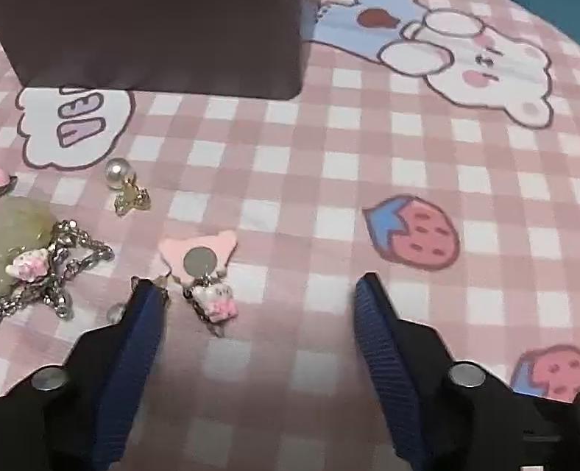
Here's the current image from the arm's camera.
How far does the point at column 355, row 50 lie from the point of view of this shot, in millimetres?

Around 195 mm

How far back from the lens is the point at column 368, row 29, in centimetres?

Around 20 cm

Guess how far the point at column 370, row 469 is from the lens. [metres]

Around 0.11 m

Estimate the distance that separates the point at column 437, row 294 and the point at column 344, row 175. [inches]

Around 2 in

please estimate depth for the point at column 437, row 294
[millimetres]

Around 133 mm

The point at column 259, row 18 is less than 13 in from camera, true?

Yes

